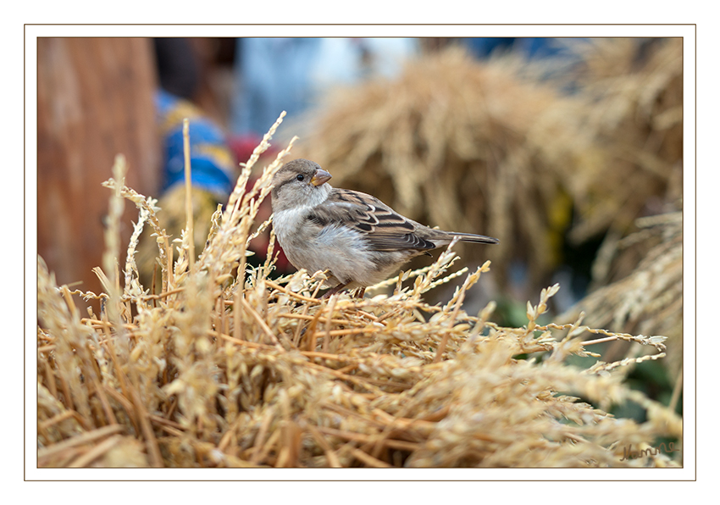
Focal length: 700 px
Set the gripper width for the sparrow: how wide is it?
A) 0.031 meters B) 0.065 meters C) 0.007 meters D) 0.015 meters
B) 0.065 meters

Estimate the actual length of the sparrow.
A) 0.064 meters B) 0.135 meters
B) 0.135 meters

